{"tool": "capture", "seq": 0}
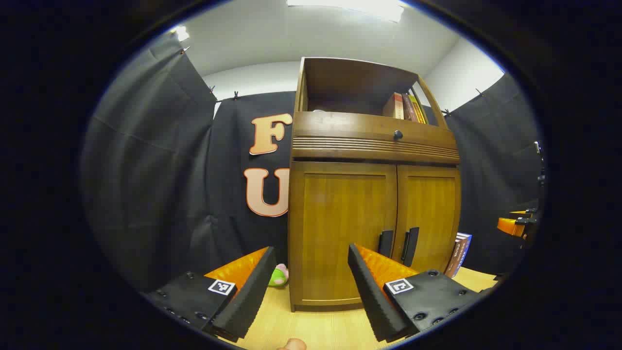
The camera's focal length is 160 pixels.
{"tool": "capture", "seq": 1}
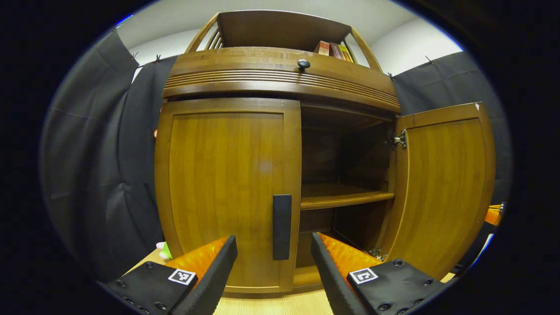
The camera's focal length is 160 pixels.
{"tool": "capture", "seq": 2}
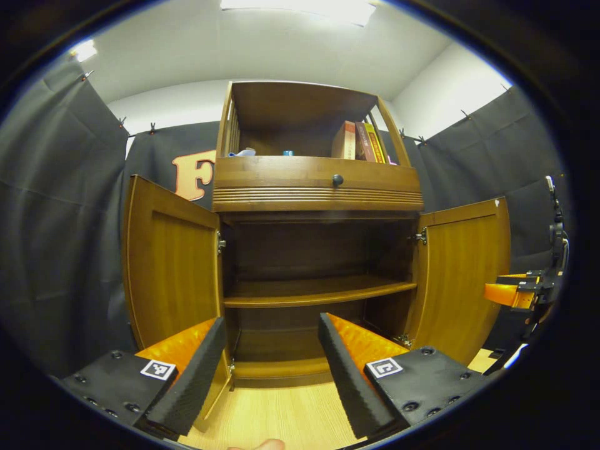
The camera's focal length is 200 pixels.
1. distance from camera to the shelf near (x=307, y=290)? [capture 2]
about 20.6 inches
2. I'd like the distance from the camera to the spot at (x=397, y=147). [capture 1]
about 14.9 inches
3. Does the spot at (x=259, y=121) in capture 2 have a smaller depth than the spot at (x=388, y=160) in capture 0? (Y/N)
N
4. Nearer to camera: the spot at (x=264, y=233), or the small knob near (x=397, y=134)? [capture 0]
the small knob near (x=397, y=134)
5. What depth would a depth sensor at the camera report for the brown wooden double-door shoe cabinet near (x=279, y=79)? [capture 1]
about 11.0 inches
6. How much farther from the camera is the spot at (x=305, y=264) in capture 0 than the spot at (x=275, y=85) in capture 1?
2.6 inches
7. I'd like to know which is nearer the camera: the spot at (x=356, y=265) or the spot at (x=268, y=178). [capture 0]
the spot at (x=356, y=265)
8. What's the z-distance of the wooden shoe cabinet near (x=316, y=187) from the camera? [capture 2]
about 16.2 inches
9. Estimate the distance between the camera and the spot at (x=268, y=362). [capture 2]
about 18.8 inches
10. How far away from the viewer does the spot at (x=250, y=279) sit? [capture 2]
about 26.9 inches
